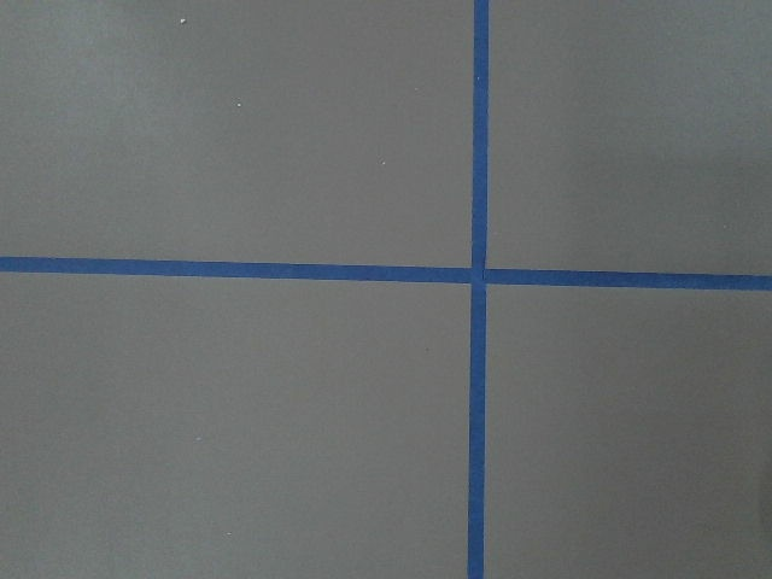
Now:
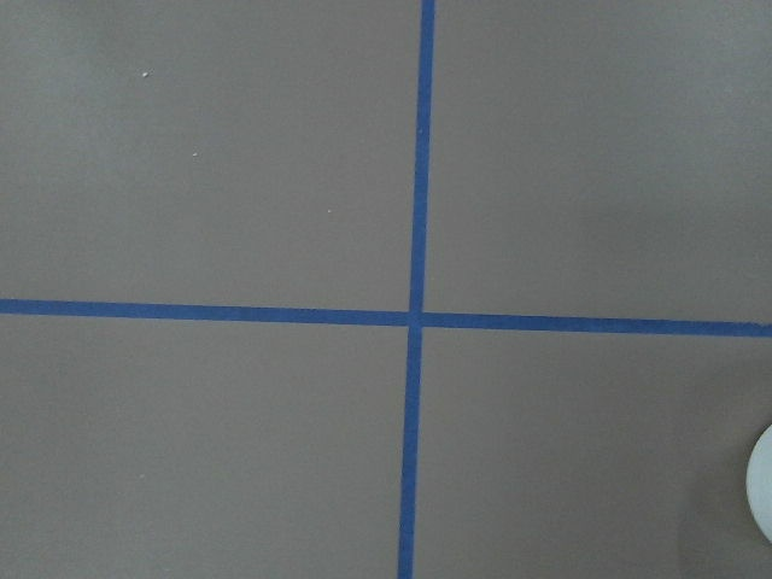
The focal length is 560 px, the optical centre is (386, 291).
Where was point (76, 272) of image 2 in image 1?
[117, 231]
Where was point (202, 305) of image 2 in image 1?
[251, 265]
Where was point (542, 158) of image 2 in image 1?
[610, 103]
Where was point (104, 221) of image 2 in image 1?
[145, 177]
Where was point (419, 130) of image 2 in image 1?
[478, 75]
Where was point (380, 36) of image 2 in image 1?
out of view
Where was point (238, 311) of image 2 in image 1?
[290, 270]
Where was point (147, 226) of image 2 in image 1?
[191, 181]
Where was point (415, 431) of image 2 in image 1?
[480, 393]
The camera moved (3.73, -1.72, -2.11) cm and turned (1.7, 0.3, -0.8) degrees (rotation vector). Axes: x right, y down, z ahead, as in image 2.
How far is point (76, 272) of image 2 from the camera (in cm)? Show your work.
In image 1: (117, 231)
Lens distortion: small
Corrected for the turn = (117, 231) rotated by (-1.7, -0.3, 0.8) degrees = (115, 244)
Parallax in x = 115 - 76 = 39 px
Pixels from centre = 115 - 386 = -271 px
Depth = (focal length * move right - pixels from centre * move ahead) / parallax = (560 * 3.73 - (-271) * (-2.11)) / 39 = (2088.8 - 571.81) / 39 = 1516.99 / 39 = 38.9 cm
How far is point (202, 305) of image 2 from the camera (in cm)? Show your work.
In image 1: (251, 265)
Lens distortion: small
Corrected for the turn = (251, 265) rotated by (-1.7, -0.3, 0.8) degrees = (248, 280)
Parallax in x = 248 - 202 = 46 px
Pixels from centre = 248 - 386 = -138 px
Depth = (focal length * move right - pixels from centre * move ahead) / parallax = (560 * 3.73 - (-138) * (-2.11)) / 46 = (2088.8 - 291.18) / 46 = 1797.62 / 46 = 39.1 cm
